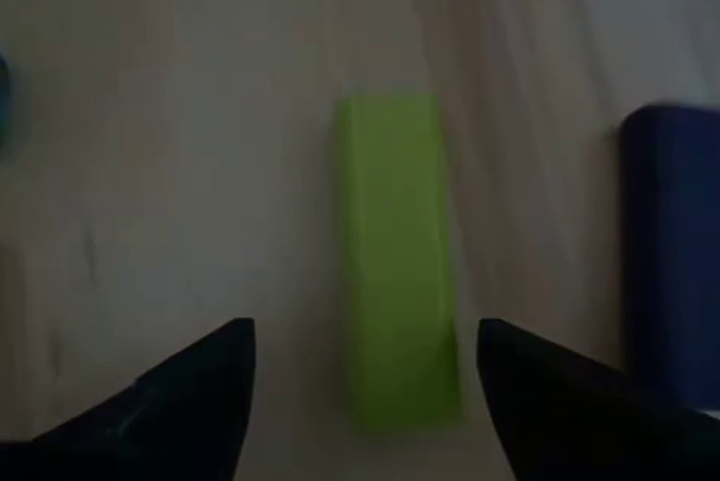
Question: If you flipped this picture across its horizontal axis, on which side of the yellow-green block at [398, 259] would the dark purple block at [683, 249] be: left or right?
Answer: Right

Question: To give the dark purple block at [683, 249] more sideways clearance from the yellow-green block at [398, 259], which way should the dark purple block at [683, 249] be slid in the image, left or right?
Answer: Right

